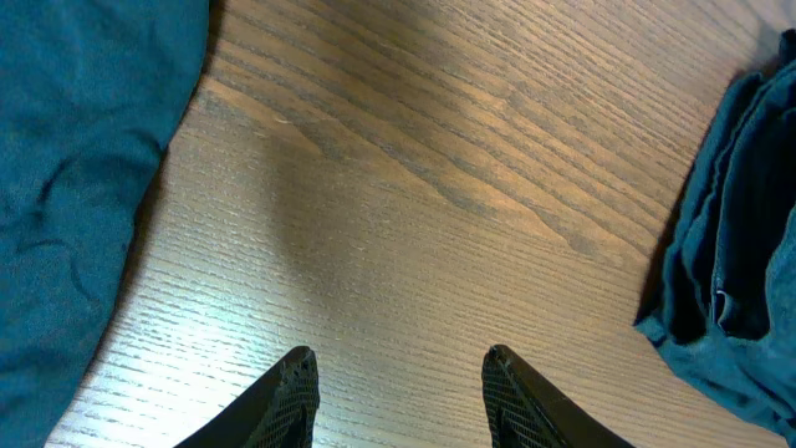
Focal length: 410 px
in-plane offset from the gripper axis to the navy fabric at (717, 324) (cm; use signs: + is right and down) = [20.7, 10.1]
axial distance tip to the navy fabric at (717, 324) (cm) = 13.6
